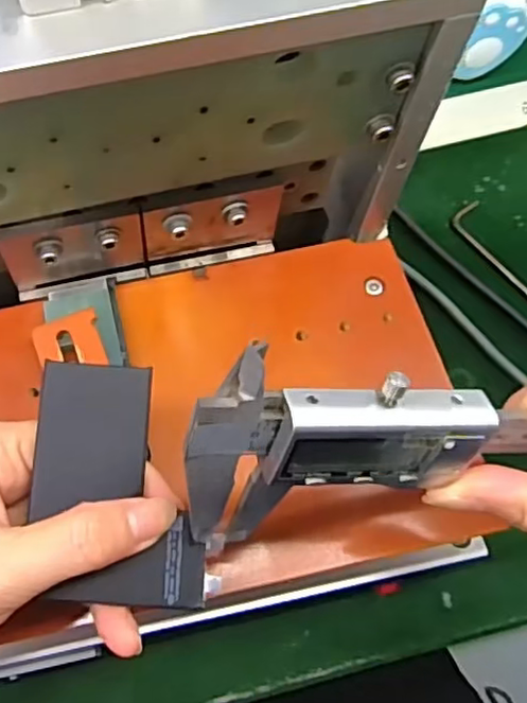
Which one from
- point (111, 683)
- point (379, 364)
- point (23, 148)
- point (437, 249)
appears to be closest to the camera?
point (23, 148)

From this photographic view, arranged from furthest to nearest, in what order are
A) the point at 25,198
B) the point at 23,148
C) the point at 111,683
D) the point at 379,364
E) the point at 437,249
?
the point at 437,249, the point at 111,683, the point at 379,364, the point at 25,198, the point at 23,148

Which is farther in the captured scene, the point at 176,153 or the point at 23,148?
the point at 176,153

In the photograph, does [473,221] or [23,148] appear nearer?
[23,148]

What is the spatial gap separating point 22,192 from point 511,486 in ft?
0.61

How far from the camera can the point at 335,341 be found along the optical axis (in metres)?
0.30

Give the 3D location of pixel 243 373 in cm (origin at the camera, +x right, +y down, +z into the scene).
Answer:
(-0.6, 0.5, 16.8)

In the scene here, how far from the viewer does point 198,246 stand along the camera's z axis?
303 mm

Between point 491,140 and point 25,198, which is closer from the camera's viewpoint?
point 25,198

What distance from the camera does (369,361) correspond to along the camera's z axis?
299 millimetres

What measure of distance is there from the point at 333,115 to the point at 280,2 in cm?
5.5

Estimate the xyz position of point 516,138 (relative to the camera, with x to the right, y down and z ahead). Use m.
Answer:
(0.177, -0.154, 0.501)

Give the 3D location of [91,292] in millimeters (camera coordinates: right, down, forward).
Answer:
(-77, -27, 286)

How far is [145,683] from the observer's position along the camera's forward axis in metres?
0.34

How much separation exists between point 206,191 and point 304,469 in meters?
0.13

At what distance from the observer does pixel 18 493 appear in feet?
0.70

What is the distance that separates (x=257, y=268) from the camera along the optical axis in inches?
12.15

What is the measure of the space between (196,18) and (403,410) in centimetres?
12.7

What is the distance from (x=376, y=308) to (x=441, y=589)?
0.538ft

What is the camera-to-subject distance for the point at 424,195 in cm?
47.4

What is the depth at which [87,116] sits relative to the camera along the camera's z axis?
0.668 ft

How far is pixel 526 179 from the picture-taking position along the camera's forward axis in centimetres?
48.8

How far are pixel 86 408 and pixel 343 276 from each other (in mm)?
145
